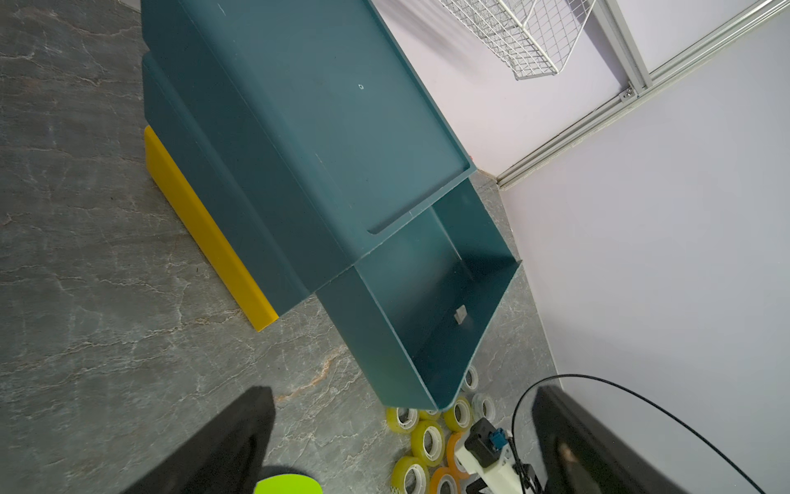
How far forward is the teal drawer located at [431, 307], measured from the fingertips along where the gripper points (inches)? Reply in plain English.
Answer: 6.2 in in the pointing direction.
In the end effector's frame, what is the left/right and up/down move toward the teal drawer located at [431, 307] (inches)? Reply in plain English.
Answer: It's 1.3 in to the right and 3.5 in down in the gripper's frame.
